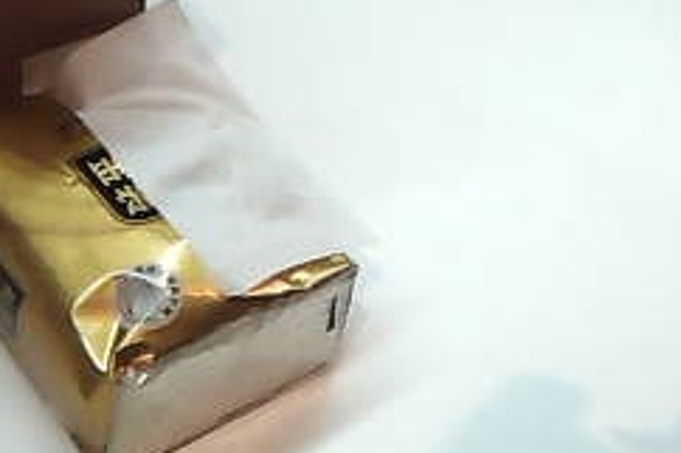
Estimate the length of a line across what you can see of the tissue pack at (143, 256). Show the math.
True size ≈ 13.9 cm
Edge pixels: (28, 96), (251, 404)
Size in the image = √((251 - 28)² + (404 - 96)²) = 380 px
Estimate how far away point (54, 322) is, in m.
0.420
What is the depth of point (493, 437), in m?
0.478
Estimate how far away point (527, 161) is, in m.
0.600
